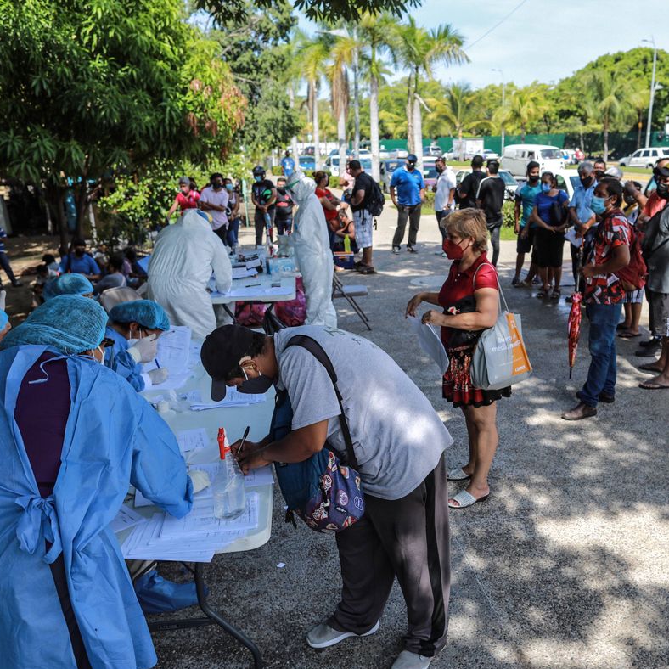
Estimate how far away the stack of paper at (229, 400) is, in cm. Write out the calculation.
Edge pixels: (186, 400), (266, 398)
Real span ≈ 39.9 cm
Span in pixels = √((266 − 186)² + (400 − 398)²) = 80 px
Focal length ≈ 690 px
Depth = focal length × real span / span in pixels = 690 × 39.9 / 80 = 344.1 cm
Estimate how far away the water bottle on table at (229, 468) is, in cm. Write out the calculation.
Edge pixels: (224, 428), (227, 519)
Real span ≈ 33.8 cm
Span in pixels = √((227 − 224)² + (519 − 428)²) = 91 px
Depth = focal length × real span / span in pixels = 690 × 33.8 / 91 = 256.3 cm
